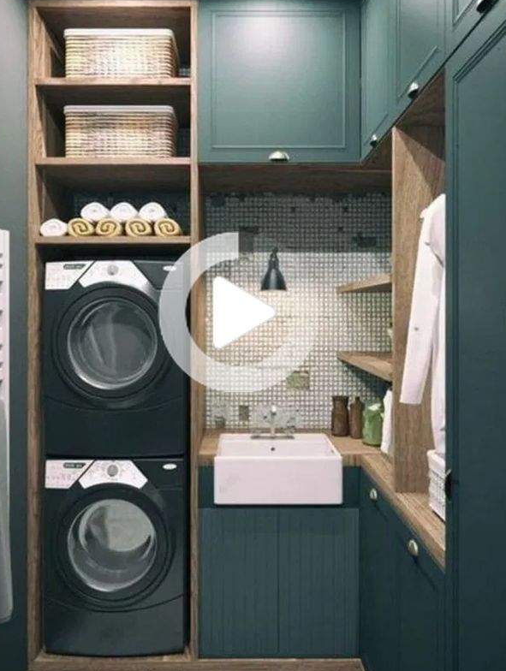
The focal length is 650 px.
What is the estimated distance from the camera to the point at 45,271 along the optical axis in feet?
8.94

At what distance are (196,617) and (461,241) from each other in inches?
78.1

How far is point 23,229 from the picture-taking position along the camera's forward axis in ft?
8.56

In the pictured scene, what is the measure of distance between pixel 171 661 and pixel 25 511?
866mm

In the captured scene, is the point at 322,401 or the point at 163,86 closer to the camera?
the point at 163,86

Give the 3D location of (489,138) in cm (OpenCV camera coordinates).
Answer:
(48, -40, 132)

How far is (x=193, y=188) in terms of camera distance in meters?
2.67

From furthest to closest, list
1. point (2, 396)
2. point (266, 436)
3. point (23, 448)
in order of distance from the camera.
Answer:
point (266, 436) > point (23, 448) > point (2, 396)

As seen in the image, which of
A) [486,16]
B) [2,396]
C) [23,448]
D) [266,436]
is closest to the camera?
[486,16]

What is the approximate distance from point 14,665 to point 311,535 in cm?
126

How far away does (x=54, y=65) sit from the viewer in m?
2.90

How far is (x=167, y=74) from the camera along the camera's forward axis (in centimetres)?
266

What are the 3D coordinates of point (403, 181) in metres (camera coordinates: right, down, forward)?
(0.51, -0.52, 2.20)

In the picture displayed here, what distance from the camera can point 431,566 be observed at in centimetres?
170

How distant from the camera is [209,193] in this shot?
322 cm

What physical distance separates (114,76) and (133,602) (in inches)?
85.6

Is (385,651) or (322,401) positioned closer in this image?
(385,651)

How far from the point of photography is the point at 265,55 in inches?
104

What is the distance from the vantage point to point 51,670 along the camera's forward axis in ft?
8.92

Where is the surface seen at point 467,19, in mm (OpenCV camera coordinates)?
(478, -704, 1433)

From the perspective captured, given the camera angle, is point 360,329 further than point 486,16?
Yes

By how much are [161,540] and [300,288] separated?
4.48ft

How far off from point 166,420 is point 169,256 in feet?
2.62
